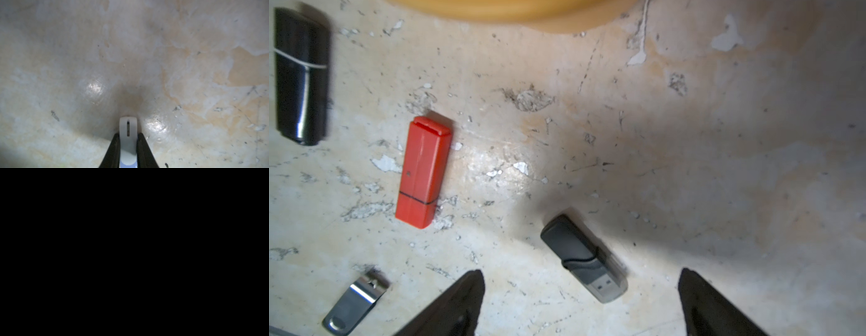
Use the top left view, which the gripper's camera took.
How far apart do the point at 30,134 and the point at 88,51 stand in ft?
0.319

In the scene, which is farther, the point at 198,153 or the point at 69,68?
the point at 198,153

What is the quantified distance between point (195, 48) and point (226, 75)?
0.035 meters

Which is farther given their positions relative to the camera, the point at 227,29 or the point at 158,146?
the point at 158,146

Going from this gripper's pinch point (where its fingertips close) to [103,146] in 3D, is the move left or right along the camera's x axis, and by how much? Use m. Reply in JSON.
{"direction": "left", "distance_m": 0.029}

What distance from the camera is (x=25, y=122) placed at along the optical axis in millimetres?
88

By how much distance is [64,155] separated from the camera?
0.099m

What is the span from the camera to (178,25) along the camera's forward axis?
0.067 metres

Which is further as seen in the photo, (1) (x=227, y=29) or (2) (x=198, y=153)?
(2) (x=198, y=153)

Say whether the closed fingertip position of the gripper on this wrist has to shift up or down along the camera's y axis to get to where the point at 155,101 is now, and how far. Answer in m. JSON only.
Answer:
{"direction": "up", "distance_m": 0.036}

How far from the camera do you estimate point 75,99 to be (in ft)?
0.267

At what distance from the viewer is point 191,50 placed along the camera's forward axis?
0.071 metres

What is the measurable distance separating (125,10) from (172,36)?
3.7 cm

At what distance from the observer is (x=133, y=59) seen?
0.239 feet

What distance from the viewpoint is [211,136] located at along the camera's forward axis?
0.305ft

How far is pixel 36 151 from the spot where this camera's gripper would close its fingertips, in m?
0.100

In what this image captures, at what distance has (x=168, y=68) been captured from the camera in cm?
7.5

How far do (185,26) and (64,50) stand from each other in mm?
91

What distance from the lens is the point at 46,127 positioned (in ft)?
0.292

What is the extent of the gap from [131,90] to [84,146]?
7.3 centimetres

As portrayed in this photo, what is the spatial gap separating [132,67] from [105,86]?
0.089 ft

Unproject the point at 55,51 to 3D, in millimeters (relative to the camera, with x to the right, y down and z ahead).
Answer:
(-57, -23, 71)

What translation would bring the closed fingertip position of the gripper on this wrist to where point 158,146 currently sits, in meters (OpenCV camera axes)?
(0.027, 0.010, 0.001)

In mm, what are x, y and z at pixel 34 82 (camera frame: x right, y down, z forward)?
(-80, -1, 77)

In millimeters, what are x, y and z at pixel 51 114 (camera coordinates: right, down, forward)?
(-72, 26, 85)
